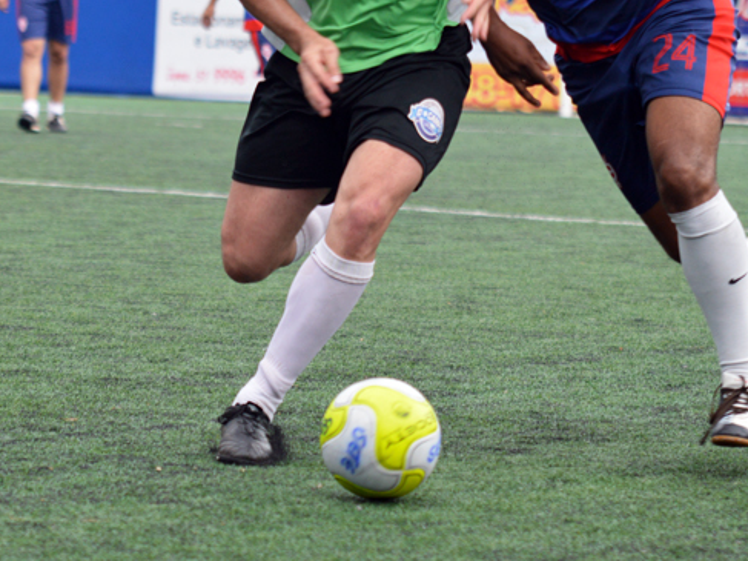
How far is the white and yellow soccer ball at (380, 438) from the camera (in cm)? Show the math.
Opposite edges: (320, 438), (441, 438)
Physical size ≈ 25.8 cm
Apparent size = 441 - 320 = 121 px
Focal length ≈ 2620 px
Depth = focal length * physical size / apparent size = 2620 * 25.8 / 121 = 558.6 cm
